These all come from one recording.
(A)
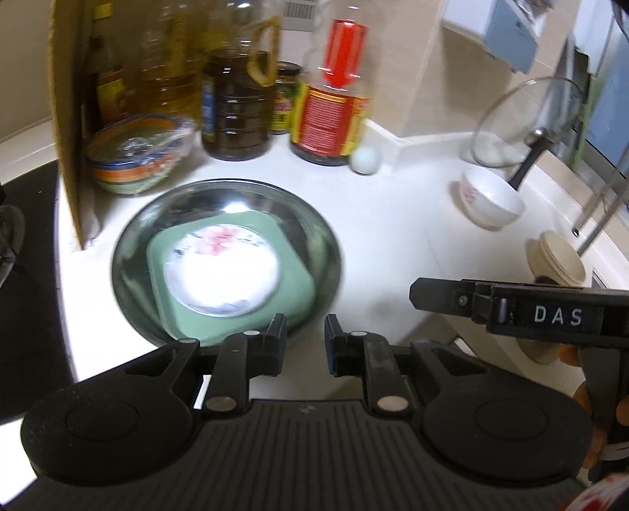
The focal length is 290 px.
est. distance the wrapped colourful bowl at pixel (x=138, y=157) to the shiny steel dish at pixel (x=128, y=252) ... 11 cm
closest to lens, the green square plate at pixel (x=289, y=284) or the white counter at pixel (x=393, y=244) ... The green square plate
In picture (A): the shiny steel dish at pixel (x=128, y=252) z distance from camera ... 23 cm
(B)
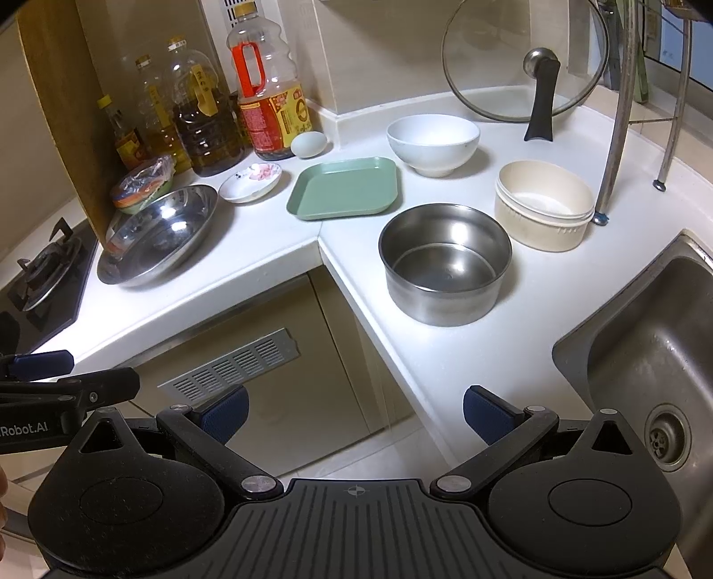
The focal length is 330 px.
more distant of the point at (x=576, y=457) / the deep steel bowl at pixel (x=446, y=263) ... The deep steel bowl at pixel (x=446, y=263)
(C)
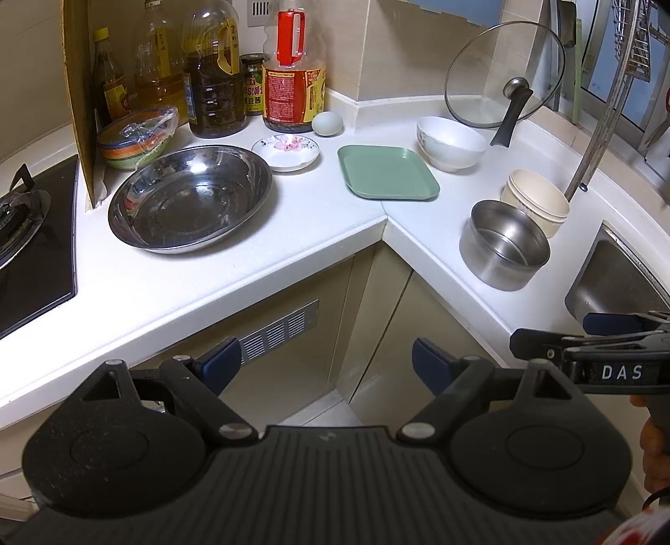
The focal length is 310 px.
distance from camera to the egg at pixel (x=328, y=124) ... 50 cm
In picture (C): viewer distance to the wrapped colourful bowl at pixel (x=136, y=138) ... 37 cm
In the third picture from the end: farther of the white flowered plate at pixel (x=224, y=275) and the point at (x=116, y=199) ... The point at (x=116, y=199)
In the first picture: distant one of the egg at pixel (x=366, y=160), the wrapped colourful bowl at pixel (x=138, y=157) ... The egg
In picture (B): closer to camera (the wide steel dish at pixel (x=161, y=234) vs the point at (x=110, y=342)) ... The point at (x=110, y=342)
